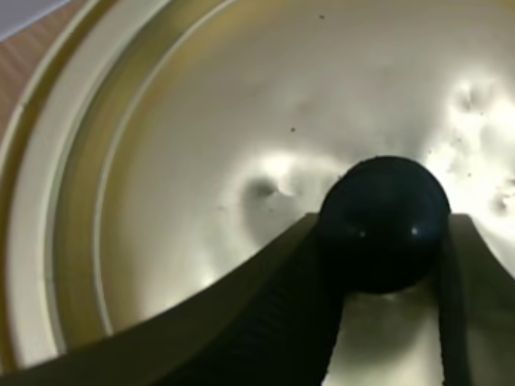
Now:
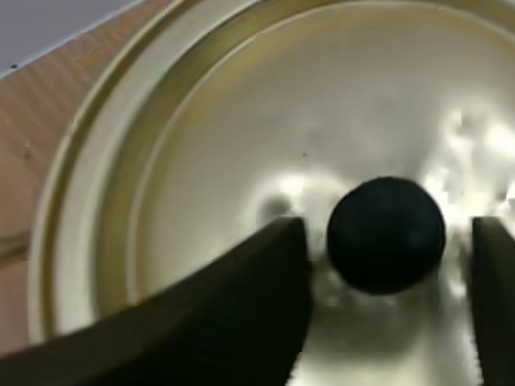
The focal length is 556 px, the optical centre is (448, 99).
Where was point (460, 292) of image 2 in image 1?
hidden
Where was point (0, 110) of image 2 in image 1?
out of view
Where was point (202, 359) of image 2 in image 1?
on the gripper
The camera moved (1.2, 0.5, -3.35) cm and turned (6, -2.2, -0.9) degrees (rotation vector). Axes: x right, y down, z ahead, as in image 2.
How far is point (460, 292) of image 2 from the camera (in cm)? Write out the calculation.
Same point in image 1: hidden, so can't triangulate
Depth: about 13.5 cm
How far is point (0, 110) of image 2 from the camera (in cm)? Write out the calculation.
Same point in image 1: out of view, so can't triangulate
Depth: about 21.4 cm
